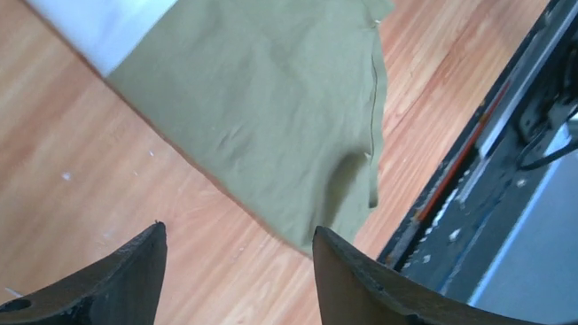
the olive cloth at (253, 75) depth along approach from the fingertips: 127 mm
